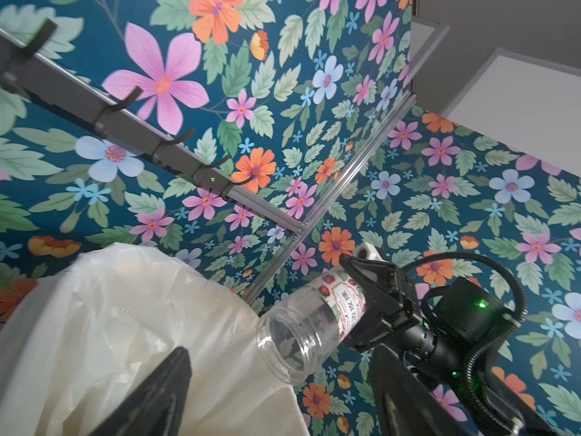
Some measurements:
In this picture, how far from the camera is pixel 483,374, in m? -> About 0.276m.
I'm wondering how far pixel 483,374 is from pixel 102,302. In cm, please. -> About 42.6cm.
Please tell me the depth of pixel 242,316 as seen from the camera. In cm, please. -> About 35.6cm.
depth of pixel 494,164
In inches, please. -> About 27.2in.
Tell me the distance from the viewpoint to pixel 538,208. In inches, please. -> About 24.7in.
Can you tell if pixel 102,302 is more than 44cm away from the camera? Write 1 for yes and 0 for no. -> 0
